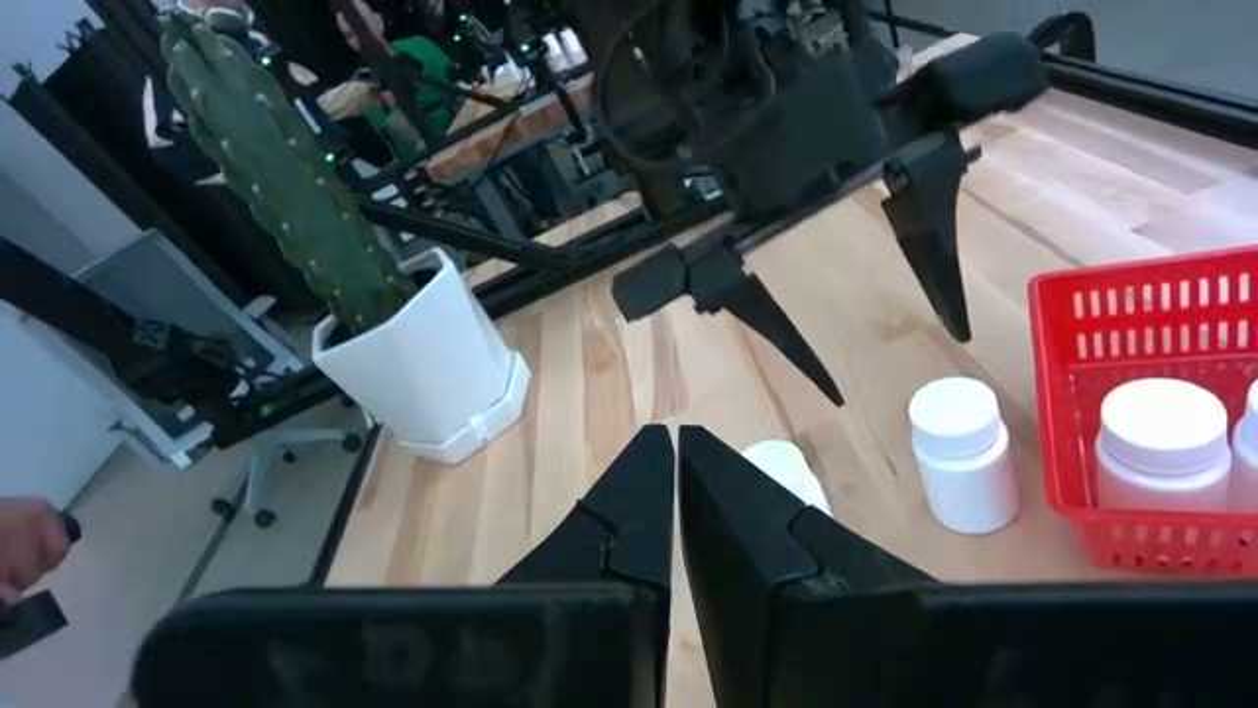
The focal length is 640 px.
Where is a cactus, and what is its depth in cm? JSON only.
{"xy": [250, 134], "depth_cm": 41.7}
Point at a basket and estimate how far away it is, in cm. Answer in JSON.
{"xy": [1154, 317], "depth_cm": 31.8}
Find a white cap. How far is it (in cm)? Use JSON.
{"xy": [1164, 415], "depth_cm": 23.0}
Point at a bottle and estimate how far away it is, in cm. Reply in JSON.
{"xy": [954, 410], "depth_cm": 27.8}
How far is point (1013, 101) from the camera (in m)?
0.23
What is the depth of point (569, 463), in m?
0.48
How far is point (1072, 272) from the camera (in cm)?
32.6
